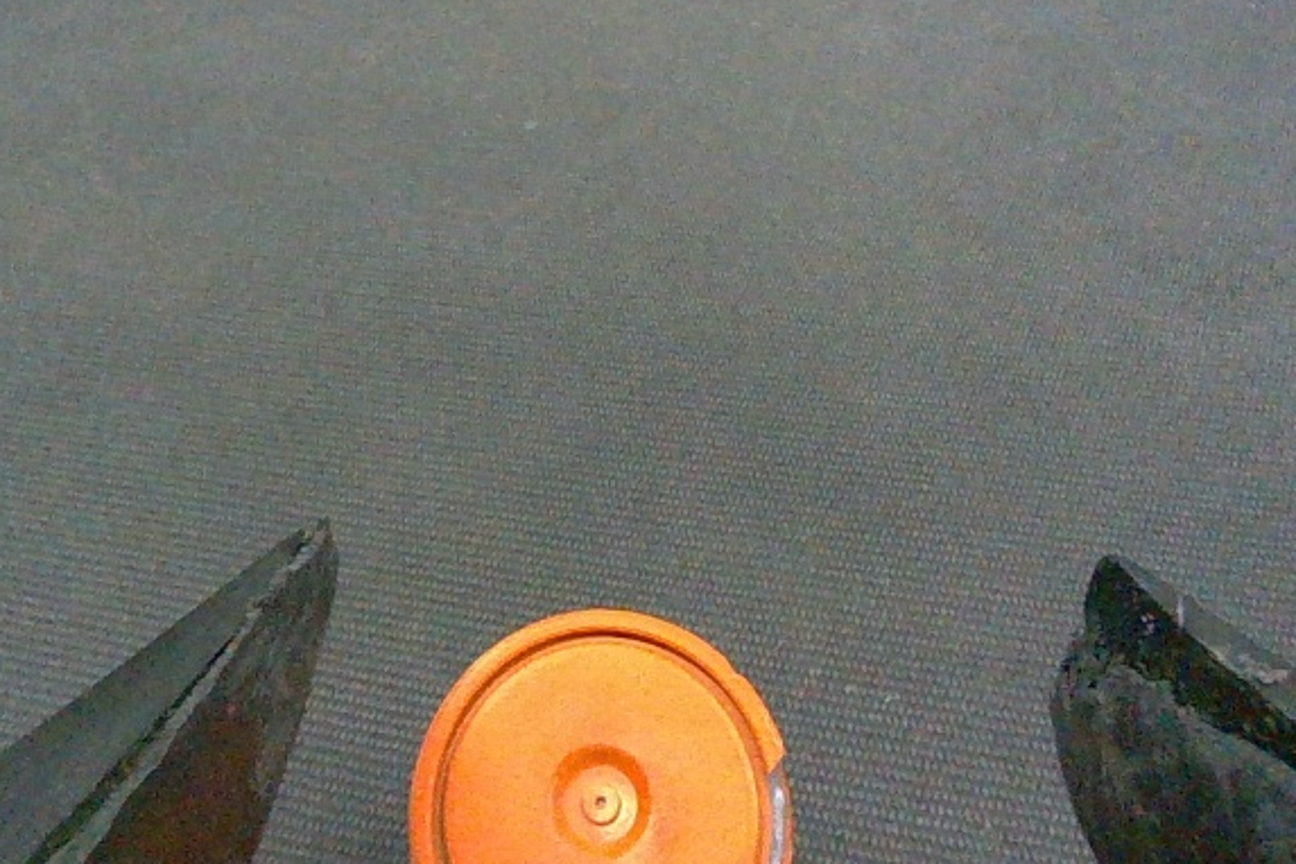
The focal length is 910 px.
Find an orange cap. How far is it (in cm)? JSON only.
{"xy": [600, 747], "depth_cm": 10.8}
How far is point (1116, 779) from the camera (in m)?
0.088
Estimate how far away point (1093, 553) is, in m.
0.204
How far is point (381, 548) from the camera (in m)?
0.213
